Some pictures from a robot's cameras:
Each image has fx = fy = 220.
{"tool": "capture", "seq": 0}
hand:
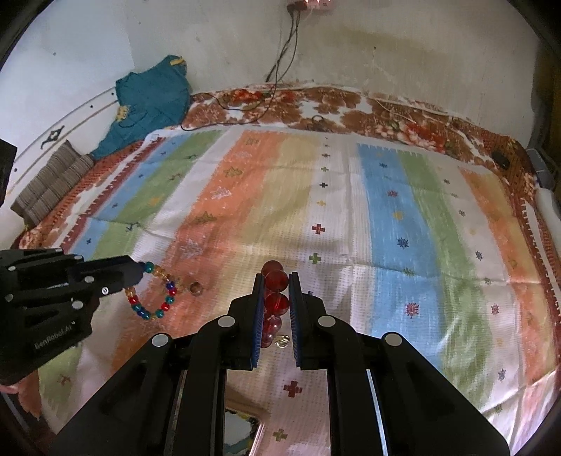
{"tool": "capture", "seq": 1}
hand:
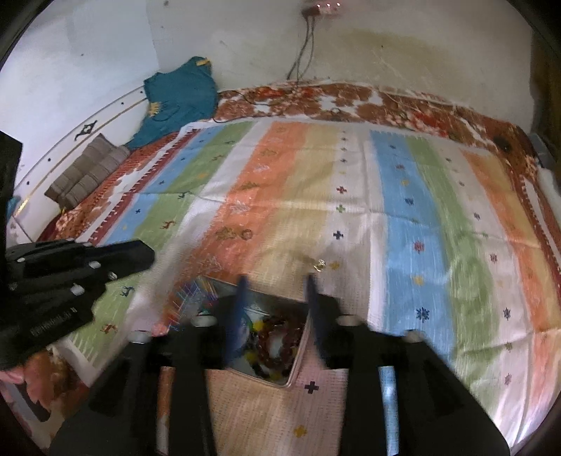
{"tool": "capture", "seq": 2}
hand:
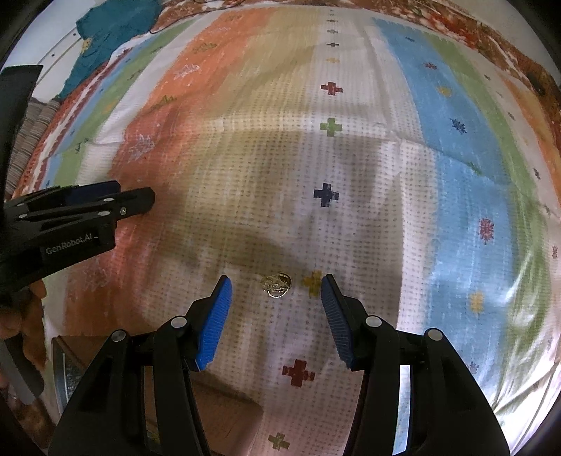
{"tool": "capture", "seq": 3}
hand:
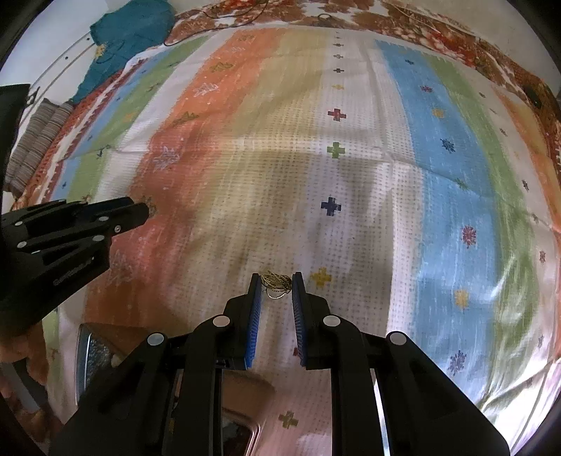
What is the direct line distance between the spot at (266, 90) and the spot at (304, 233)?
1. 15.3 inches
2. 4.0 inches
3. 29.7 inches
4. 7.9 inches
4. 7.9 inches
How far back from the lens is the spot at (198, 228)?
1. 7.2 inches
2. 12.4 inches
1. 7.2 inches
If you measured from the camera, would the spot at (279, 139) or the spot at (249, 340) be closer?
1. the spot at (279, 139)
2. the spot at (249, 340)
2. the spot at (249, 340)
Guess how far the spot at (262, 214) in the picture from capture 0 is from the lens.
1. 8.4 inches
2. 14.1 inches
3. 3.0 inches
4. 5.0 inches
2. 14.1 inches
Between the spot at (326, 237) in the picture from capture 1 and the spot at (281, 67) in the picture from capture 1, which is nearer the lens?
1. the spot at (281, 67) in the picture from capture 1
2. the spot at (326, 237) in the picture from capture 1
2. the spot at (326, 237) in the picture from capture 1
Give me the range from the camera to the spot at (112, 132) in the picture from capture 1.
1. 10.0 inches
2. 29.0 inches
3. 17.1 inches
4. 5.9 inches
2. 29.0 inches
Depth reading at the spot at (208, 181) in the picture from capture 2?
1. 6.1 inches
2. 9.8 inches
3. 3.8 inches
1. 6.1 inches
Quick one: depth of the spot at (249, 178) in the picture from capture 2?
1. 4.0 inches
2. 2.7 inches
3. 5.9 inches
3. 5.9 inches
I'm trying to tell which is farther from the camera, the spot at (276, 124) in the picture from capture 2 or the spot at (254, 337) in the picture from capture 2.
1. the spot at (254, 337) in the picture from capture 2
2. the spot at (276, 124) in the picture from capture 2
2. the spot at (276, 124) in the picture from capture 2
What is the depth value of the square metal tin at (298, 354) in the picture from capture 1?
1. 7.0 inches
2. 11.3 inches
1. 7.0 inches
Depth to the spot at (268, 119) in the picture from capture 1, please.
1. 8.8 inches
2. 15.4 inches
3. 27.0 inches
3. 27.0 inches
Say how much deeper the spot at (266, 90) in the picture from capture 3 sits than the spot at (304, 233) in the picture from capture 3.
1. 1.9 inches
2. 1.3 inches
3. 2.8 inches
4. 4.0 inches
3. 2.8 inches
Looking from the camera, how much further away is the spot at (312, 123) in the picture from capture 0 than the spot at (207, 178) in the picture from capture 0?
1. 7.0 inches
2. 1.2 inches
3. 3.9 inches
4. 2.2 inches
1. 7.0 inches
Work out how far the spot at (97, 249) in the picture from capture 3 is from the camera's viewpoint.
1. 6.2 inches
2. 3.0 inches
2. 3.0 inches
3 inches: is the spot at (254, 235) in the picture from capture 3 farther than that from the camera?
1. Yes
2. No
1. Yes
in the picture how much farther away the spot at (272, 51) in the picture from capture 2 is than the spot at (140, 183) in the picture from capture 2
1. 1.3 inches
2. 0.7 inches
1. 1.3 inches
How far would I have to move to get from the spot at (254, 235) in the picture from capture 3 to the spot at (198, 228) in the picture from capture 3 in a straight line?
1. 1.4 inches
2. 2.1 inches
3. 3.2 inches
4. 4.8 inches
2. 2.1 inches
